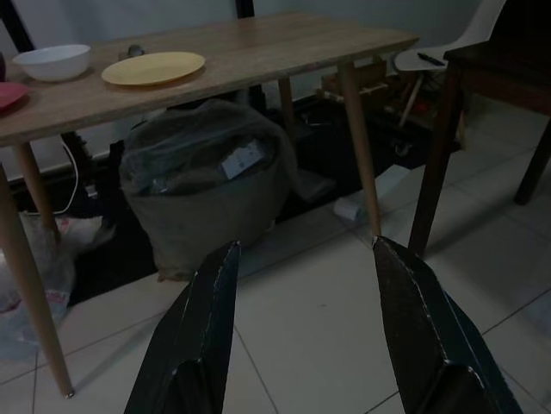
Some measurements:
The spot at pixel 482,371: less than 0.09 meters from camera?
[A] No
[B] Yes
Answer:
B
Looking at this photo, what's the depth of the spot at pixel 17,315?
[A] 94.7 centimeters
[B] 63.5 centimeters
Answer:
A
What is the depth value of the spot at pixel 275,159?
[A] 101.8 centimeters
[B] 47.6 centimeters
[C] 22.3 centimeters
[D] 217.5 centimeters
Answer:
A
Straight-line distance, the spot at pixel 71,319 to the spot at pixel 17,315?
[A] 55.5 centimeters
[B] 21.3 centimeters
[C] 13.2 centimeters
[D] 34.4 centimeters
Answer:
C
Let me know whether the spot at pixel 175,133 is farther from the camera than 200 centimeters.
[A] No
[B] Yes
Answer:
A
